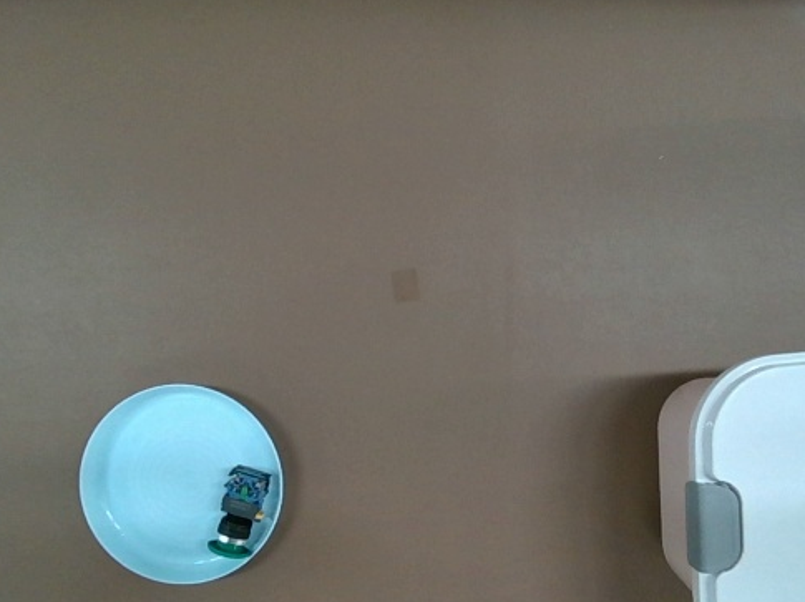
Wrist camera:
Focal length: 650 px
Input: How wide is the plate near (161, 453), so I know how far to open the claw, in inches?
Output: Looks like 7.2 in.
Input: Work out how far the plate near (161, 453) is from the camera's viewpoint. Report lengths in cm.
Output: 59.7 cm, roughly.
